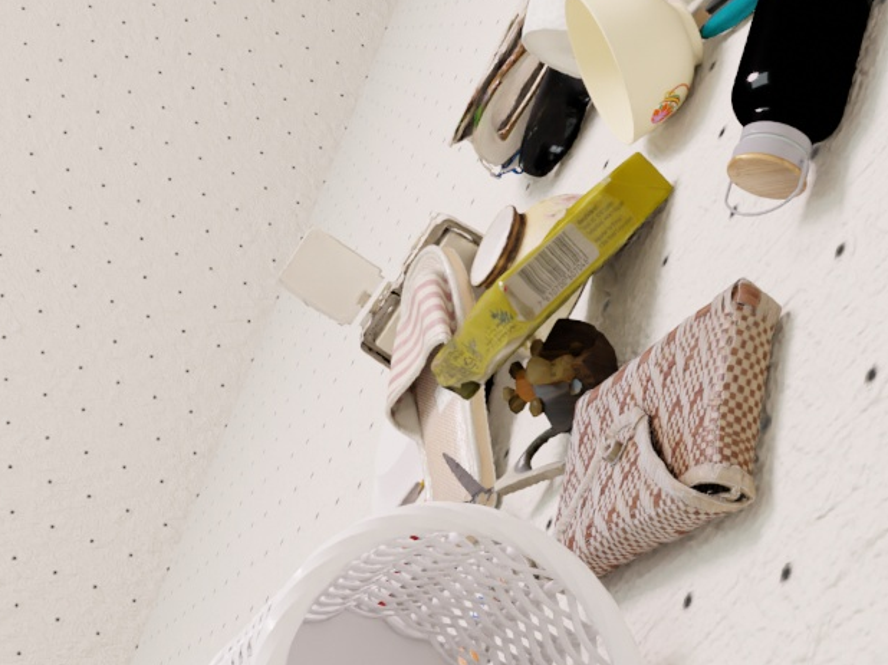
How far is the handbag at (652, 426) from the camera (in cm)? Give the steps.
Endpoints: (550, 532), (770, 370)
Physical span ≈ 14.5 cm
Span in pixels = √((770 − 550)² + (532 − 370)²) = 273 px
Focal length ≈ 1320 px
Distance from the camera = focal length × physical span ÷ span in pixels = 1320 × 14.5 ÷ 273 = 70.1 cm
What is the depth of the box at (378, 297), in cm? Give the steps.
Endpoints: (462, 222), (361, 350)
Physical span ≈ 14.6 cm
Span in pixels = √((462 − 361)² + (350 − 222)²) = 163 px
Distance from the camera = focal length × physical span ÷ span in pixels = 1320 × 14.6 ÷ 163 = 118.2 cm
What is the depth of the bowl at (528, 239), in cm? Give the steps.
Endpoints: (472, 281), (561, 193)
Physical span ≈ 10.0 cm
Span in pixels = √((561 − 472)² + (281 − 193)²) = 125 px
Distance from the camera = focal length × physical span ÷ span in pixels = 1320 × 10.0 ÷ 125 = 105.6 cm
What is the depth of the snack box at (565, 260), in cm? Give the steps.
Endpoints: (438, 384), (657, 167)
Physical span ≈ 20.8 cm
Span in pixels = √((657 − 438)² + (384 − 167)²) = 308 px
Distance from the camera = focal length × physical span ÷ span in pixels = 1320 × 20.8 ÷ 308 = 89.1 cm
